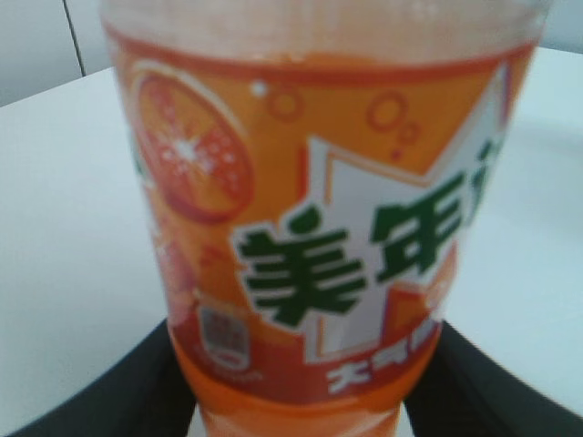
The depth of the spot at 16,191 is 0.30 meters.
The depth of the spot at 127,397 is 0.08 meters.
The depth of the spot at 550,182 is 0.32 meters.
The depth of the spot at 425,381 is 0.10 meters.
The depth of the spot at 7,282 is 0.23 meters.
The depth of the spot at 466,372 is 0.08 meters.
